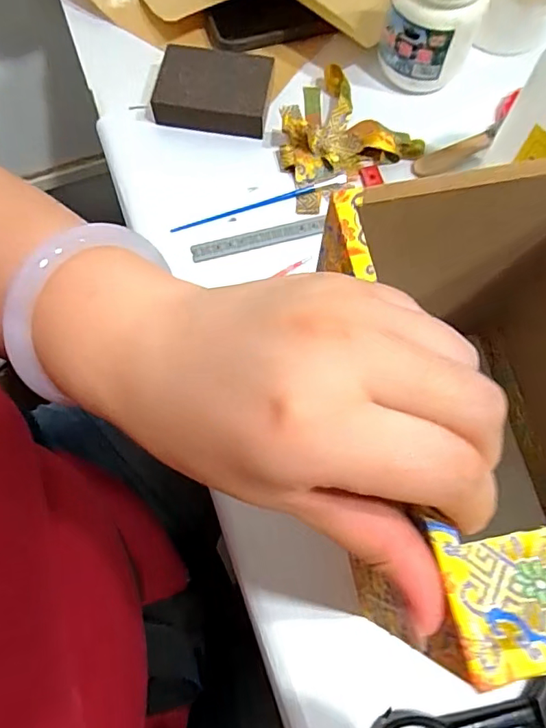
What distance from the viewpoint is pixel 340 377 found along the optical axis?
5.27 inches

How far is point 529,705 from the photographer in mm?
290

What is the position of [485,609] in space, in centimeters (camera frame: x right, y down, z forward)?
(6.7, 7.8, 15.9)

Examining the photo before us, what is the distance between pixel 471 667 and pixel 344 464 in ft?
0.254

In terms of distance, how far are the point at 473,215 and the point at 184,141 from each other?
0.310 metres

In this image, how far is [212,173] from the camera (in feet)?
1.517

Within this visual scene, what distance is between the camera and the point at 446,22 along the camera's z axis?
395 millimetres

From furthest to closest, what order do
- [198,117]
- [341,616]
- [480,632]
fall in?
[198,117] → [341,616] → [480,632]

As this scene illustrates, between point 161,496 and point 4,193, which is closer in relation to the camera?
point 4,193

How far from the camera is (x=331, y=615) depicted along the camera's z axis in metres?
0.313

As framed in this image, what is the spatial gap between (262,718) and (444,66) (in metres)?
0.573

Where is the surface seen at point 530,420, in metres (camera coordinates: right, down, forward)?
(0.171, 0.038, 0.338)

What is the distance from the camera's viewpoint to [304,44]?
1.586ft

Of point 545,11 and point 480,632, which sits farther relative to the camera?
point 545,11

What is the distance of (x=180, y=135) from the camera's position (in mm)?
451

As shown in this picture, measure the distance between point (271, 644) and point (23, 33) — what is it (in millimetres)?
703

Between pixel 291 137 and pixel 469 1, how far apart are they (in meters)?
0.162

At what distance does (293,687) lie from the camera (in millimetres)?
304

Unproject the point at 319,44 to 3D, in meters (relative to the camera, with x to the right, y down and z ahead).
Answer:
(0.044, -0.301, 0.482)

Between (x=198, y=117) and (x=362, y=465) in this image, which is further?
(x=198, y=117)

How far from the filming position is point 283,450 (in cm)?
13.3

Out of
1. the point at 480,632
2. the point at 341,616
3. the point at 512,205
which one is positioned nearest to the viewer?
the point at 480,632

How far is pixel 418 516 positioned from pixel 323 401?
62 millimetres
